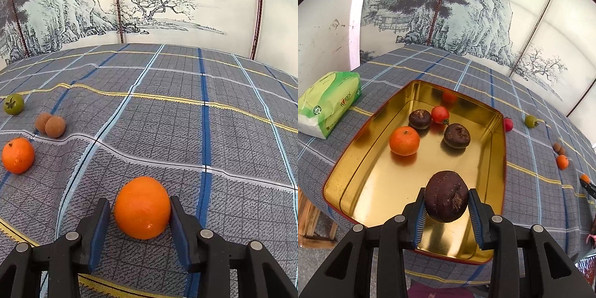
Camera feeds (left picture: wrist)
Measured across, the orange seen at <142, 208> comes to 0.035 meters.
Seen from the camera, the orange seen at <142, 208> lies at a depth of 0.097 meters.
